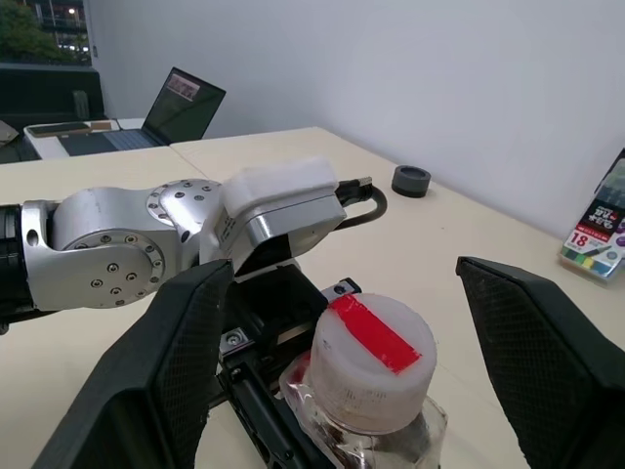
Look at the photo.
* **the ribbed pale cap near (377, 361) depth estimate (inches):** 4.5
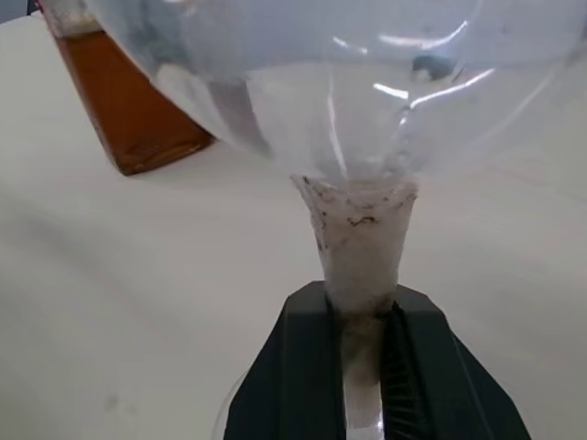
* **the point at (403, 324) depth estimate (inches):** 3.0
